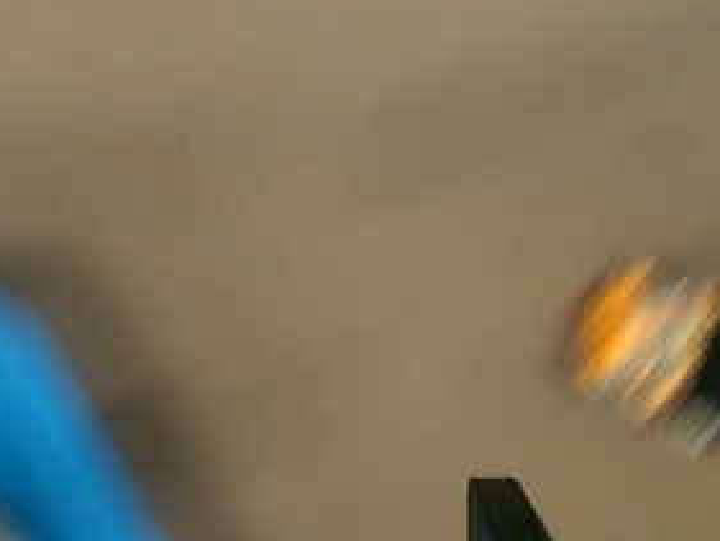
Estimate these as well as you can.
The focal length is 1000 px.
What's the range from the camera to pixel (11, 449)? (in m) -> 0.308 m
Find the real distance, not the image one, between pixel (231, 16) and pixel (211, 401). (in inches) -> 4.7 in
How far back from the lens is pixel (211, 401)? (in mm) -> 315 mm
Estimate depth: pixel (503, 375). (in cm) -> 32.6 cm
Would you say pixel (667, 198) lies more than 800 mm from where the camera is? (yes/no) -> no
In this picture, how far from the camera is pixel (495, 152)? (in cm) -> 30.7 cm
